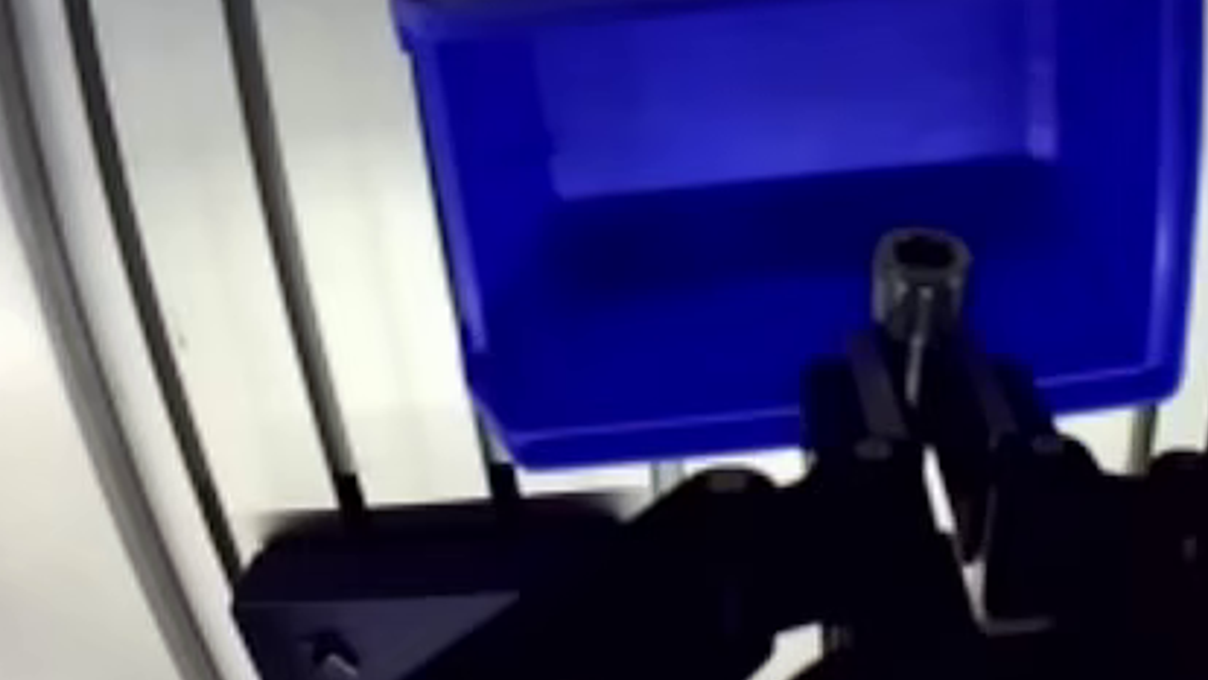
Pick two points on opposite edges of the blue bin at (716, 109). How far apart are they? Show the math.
Real size ≈ 17.0 cm
Opposite edges: (446, 224), (1198, 149)
Size in pixels = √((1198 - 446)² + (224 - 149)²) = 756 px
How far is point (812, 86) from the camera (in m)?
0.284
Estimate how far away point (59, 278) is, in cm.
29.4
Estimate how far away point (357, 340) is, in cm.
31.0
